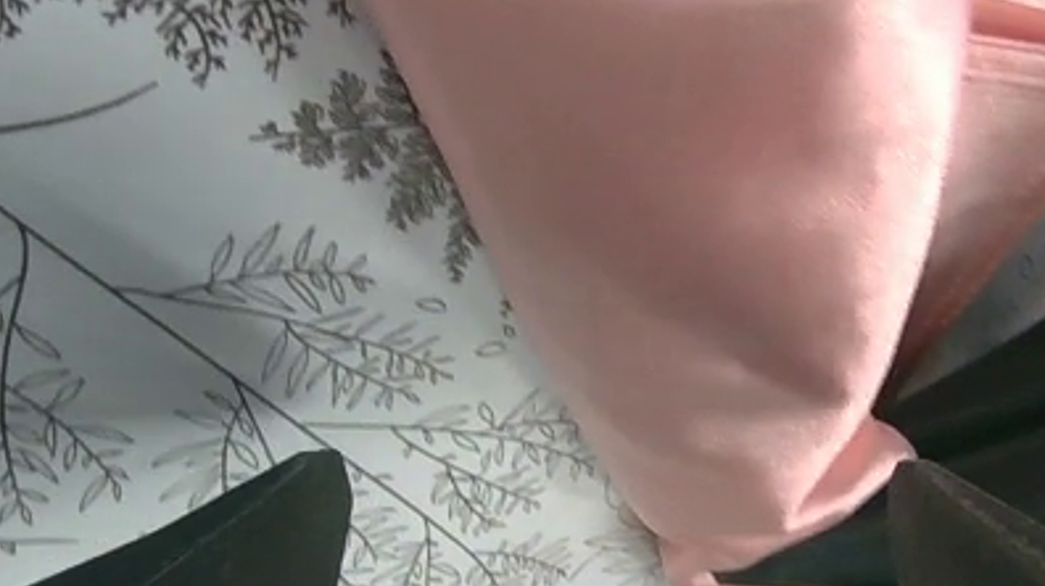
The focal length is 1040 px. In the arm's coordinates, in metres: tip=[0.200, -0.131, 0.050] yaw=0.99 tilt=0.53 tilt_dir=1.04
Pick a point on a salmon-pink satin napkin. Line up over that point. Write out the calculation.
Salmon-pink satin napkin: pixel (734, 96)
Where the gripper would land: (538, 372)
Offset right in the image ≈ 0.017 m
Offset up in the image ≈ 0.058 m
Image right, in the arm's axes = (cos(yaw), sin(yaw)) = (cos(0.99), sin(0.99)) = (0.549, 0.836)
Image up, in the arm's axes = (-sin(yaw), cos(yaw)) = (-0.836, 0.549)
Move = offset right · image right + offset up · image up = 0.017 · (0.549, 0.836) + 0.058 · (-0.836, 0.549) = (-0.039, 0.046) m
Goal = tip + move = (0.200, -0.131) + (-0.039, 0.046) = (0.161, -0.085) m
Length of the move = √((-0.039)² + 0.046²) = 0.060 m
Lined up before moving (within 0.02 m)? 0.060 ≥ 0.02, so no
